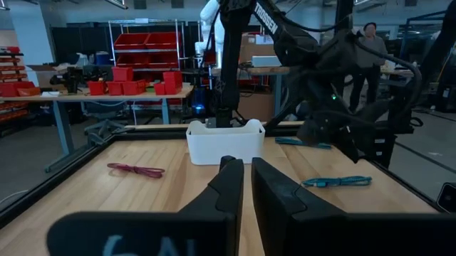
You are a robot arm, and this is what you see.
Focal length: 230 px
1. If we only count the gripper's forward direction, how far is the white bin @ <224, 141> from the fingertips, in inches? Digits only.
16
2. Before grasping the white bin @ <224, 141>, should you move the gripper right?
no
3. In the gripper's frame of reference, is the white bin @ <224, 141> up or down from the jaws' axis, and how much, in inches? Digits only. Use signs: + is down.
6
